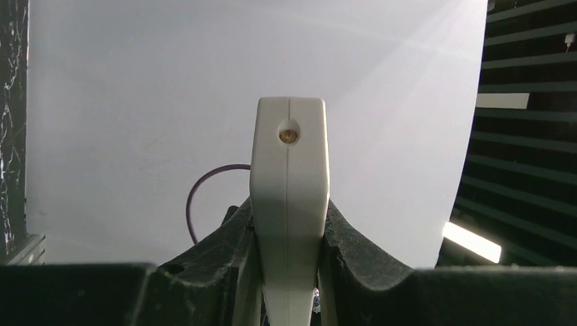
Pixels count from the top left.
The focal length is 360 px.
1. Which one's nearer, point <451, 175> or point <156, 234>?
Point <156, 234>
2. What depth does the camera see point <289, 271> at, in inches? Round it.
4 inches
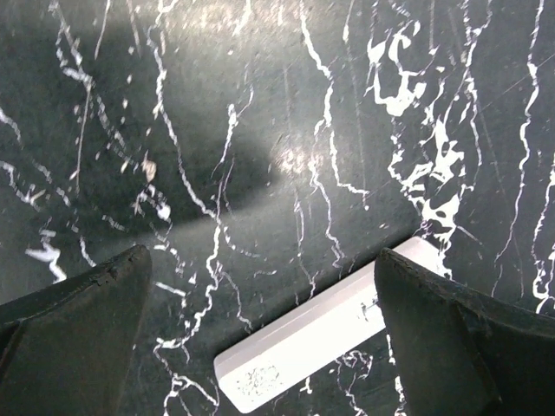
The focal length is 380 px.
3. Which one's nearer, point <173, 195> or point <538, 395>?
Point <538, 395>
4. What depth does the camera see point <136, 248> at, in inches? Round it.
5 inches
